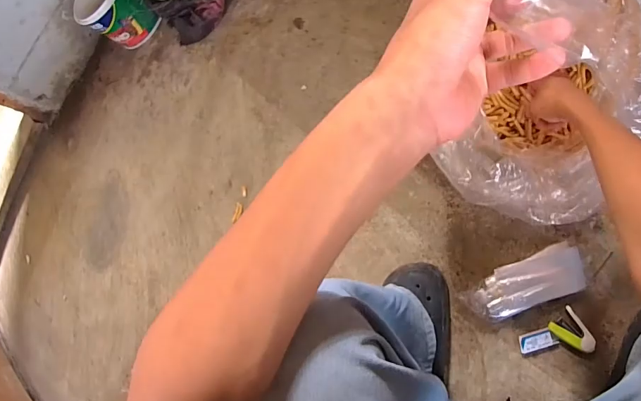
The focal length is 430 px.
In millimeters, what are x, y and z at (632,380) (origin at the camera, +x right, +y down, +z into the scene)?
(242, 155, 260)

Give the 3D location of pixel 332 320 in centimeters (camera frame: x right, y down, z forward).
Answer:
(0.5, 7.4, 26.3)

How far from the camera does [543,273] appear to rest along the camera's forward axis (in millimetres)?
592

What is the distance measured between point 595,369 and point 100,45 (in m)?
1.412

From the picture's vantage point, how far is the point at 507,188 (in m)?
0.480

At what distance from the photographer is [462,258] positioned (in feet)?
2.231

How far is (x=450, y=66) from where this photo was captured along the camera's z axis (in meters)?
0.200

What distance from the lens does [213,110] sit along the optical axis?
89.0cm

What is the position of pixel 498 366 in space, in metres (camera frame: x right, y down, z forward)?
(0.285, 0.283, 0.642)

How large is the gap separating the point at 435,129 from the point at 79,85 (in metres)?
1.205

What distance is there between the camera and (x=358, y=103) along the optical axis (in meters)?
0.207

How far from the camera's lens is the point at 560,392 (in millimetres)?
592

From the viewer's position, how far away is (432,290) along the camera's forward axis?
633 mm

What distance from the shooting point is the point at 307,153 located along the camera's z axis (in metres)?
0.217
